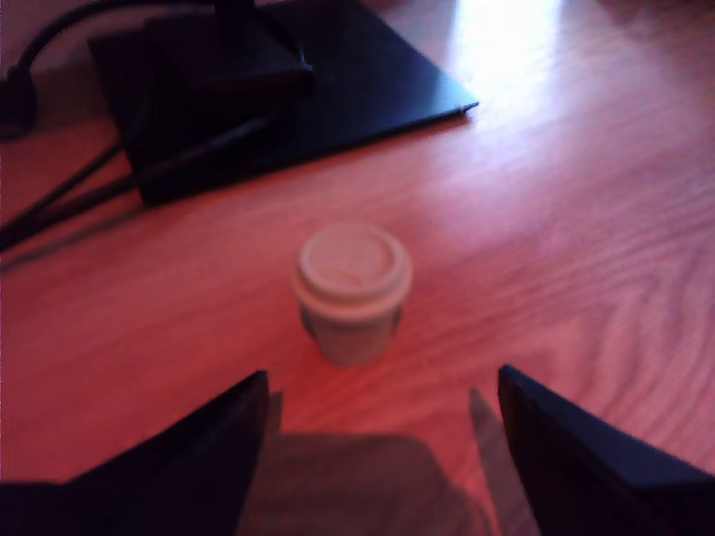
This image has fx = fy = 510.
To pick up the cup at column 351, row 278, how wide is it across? Best guess: 3.3 centimetres.
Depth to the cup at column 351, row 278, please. 14.6 centimetres.
